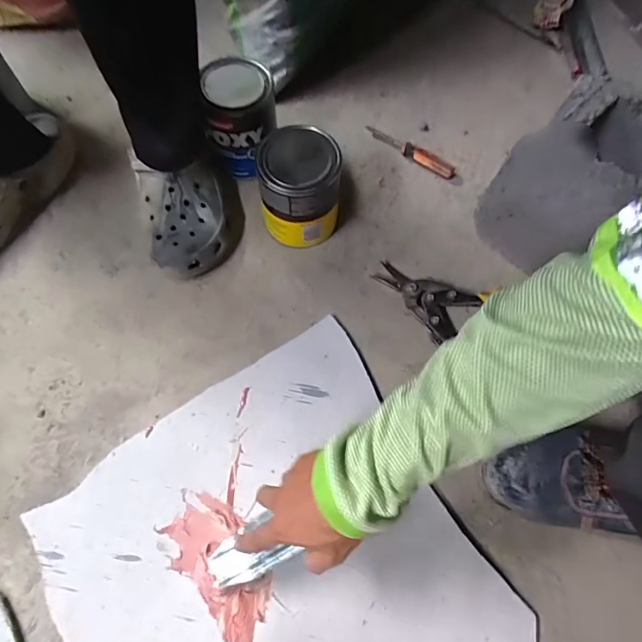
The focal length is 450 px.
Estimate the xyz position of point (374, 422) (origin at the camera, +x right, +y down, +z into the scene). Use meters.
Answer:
(0.046, 0.086, 0.380)

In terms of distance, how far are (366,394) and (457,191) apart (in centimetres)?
34.3

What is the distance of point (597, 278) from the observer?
0.279 meters

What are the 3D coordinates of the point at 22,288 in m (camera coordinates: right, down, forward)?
(-0.401, -0.044, 0.600)

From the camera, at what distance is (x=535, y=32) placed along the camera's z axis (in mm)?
781

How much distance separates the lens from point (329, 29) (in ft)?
2.423

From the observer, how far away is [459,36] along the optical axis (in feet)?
2.495

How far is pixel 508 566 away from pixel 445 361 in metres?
0.297

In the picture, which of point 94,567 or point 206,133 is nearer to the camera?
point 94,567

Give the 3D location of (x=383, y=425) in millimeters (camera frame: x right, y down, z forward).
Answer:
(52, 86, 369)

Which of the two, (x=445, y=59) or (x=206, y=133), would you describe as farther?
(x=445, y=59)

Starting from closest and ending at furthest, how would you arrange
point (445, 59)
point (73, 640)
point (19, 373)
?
1. point (73, 640)
2. point (19, 373)
3. point (445, 59)

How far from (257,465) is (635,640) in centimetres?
42.8

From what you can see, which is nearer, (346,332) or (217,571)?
(217,571)

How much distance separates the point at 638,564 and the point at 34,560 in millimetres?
646

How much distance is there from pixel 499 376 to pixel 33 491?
51.3 centimetres

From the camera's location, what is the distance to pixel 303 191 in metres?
0.524

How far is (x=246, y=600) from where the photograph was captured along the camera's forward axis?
46.5cm

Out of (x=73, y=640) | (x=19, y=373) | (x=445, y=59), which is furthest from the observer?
(x=445, y=59)

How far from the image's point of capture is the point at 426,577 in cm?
48.4

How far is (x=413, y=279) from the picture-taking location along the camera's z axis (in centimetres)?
62.4

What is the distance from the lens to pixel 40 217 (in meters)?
0.634

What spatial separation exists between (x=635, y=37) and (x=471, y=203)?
45.6 centimetres
